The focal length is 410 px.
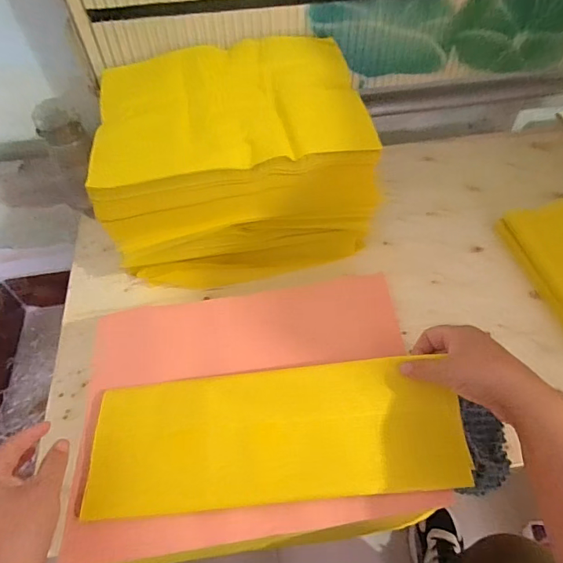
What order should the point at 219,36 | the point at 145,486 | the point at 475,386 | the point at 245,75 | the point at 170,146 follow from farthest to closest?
1. the point at 219,36
2. the point at 245,75
3. the point at 170,146
4. the point at 145,486
5. the point at 475,386

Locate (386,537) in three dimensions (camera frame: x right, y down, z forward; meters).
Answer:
(0.203, 0.497, 0.757)

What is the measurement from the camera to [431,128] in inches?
36.82

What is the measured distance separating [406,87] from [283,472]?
714 mm

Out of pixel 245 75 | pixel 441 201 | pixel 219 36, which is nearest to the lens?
pixel 245 75

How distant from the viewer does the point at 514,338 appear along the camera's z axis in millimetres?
553

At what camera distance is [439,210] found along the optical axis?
71.7cm

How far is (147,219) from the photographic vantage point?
0.526 meters

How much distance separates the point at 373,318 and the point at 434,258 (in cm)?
22.5

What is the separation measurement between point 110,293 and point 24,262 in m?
0.538

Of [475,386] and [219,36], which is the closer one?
[475,386]

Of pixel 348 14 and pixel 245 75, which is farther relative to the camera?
pixel 348 14

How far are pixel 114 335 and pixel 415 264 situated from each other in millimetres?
454

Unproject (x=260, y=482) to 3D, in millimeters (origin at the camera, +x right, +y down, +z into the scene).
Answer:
(-20, 190, 374)

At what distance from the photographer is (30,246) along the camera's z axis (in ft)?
3.330

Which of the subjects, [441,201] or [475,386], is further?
[441,201]

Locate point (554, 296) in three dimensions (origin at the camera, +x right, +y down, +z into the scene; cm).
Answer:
(38.6, 2.3, 57.1)

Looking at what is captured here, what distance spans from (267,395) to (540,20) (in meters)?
0.796

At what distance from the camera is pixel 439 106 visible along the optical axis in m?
0.908

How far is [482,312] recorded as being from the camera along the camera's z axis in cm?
58.4

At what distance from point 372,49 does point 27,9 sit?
547 mm

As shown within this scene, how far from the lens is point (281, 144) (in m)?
0.511

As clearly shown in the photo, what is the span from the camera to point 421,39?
0.720 metres
